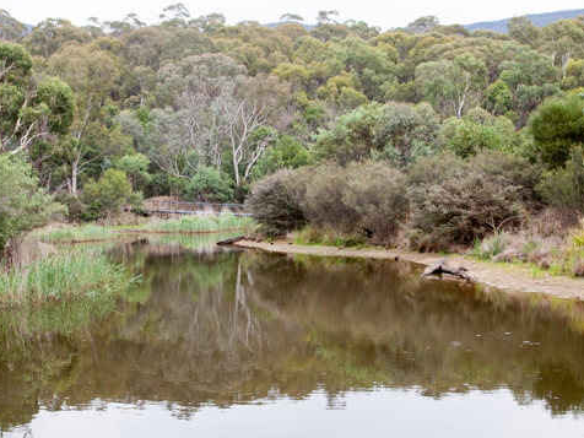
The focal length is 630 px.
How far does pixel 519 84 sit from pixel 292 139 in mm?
23837

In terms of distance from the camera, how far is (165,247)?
3016 cm

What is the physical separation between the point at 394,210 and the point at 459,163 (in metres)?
3.05

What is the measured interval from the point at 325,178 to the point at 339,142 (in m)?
5.50

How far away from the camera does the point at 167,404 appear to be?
691 centimetres

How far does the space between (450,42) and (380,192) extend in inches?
2103

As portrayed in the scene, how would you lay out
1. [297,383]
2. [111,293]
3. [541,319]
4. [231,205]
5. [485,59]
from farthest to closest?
[485,59]
[231,205]
[111,293]
[541,319]
[297,383]

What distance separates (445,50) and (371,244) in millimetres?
48671

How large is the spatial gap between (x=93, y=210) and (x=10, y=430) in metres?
33.5

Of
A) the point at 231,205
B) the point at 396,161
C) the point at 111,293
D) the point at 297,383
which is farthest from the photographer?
the point at 231,205

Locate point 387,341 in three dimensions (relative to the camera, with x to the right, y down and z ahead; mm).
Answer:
(1477, 1912, 10006)

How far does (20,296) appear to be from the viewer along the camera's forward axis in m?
12.4

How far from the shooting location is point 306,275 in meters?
18.8

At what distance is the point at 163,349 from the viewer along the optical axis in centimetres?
954

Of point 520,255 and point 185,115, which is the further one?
point 185,115

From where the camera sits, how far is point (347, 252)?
77.6ft

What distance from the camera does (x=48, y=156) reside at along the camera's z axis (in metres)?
34.4

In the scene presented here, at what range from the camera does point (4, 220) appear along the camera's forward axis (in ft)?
44.0

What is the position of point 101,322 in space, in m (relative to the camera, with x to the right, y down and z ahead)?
(-3.54, 1.91, 11.65)

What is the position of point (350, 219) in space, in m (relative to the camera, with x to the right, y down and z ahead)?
(2.33, 0.00, 25.60)

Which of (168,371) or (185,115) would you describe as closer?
(168,371)

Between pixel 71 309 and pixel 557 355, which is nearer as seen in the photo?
pixel 557 355

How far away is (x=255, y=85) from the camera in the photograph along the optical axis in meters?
51.6
